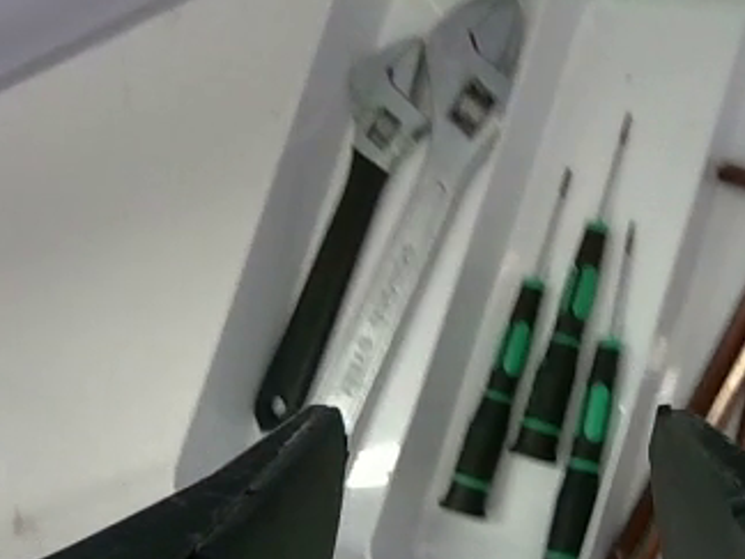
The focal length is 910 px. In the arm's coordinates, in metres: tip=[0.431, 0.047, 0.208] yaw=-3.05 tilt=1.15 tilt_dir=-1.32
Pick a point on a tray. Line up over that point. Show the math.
Tray: at (300, 247)
Where the gripper would land: (697, 490)
Offset right in the picture: about -0.172 m
Offset up in the picture: about 0.113 m
Picture right, in the arm's axes = (cos(yaw), sin(yaw)) = (cos(-3.05), sin(-3.05)) = (-0.996, -0.091)
Picture up, in the arm's axes = (-sin(yaw), cos(yaw)) = (0.091, -0.996)
Move = offset right * picture right + offset up * picture up = -0.172 * (-0.996, -0.091) + 0.113 * (0.091, -0.996) = (0.182, -0.097) m
Target = tip + move = (0.431, 0.047) + (0.182, -0.097) = (0.613, -0.050) m
Length of the move = sqrt(0.182^2 + (-0.097)^2) = 0.206 m
Lined up before moving (within 0.02 m)? 0.206 >= 0.02, so no
